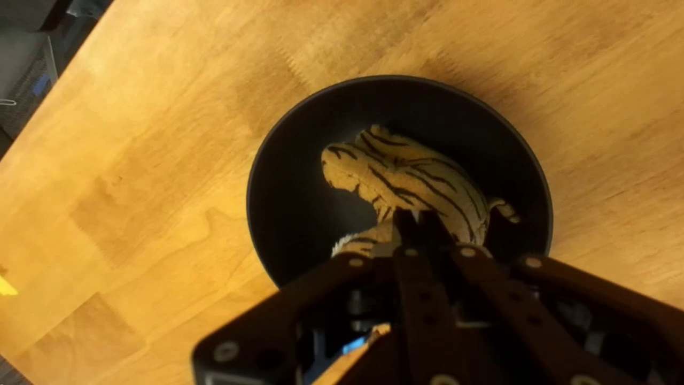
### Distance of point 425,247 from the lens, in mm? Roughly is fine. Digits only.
138

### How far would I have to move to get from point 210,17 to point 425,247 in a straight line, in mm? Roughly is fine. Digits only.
223

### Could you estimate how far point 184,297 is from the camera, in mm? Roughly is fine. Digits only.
378

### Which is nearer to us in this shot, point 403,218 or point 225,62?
point 403,218

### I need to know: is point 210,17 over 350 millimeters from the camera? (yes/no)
No

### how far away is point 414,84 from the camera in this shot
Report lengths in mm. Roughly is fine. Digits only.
189

